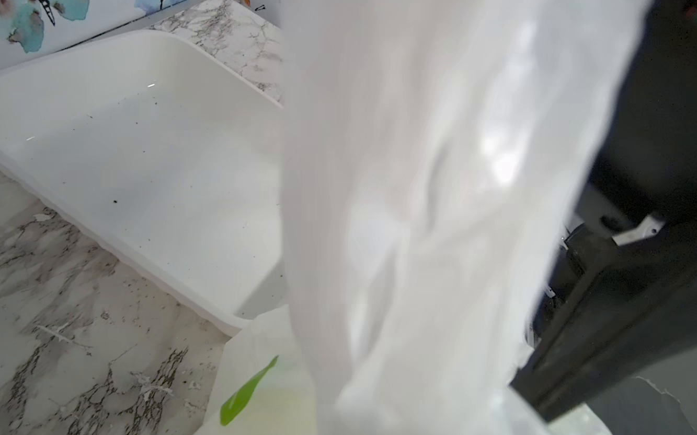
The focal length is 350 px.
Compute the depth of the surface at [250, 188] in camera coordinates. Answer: 18.1 inches.
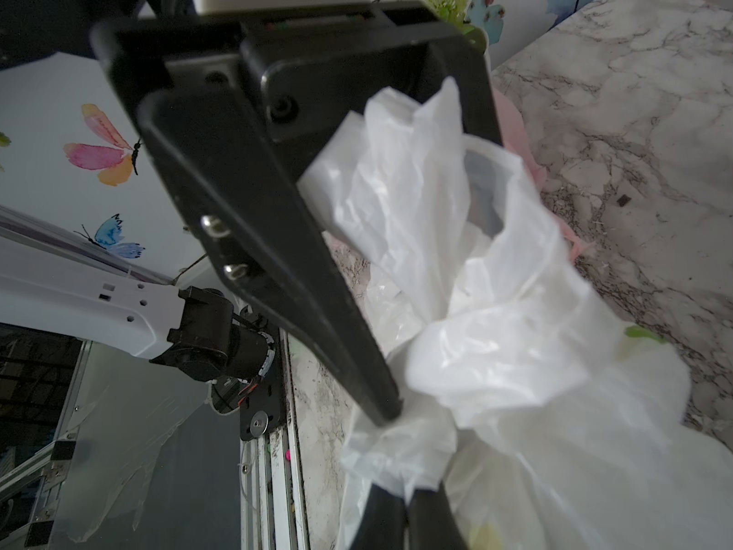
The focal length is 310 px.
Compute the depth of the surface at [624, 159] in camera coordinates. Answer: 12.8 inches.
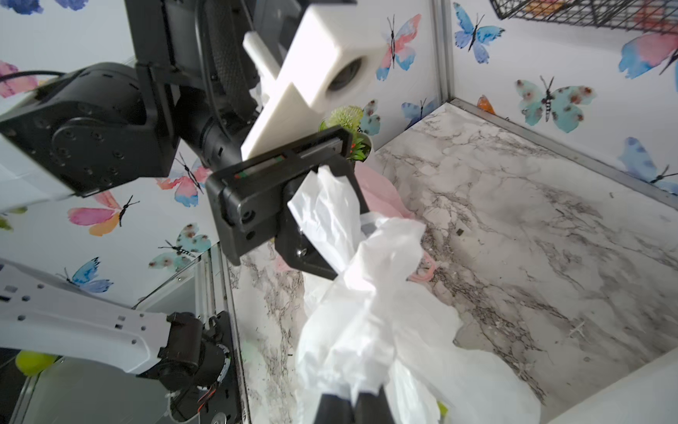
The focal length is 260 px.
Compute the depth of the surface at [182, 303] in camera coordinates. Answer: 24.8 inches.
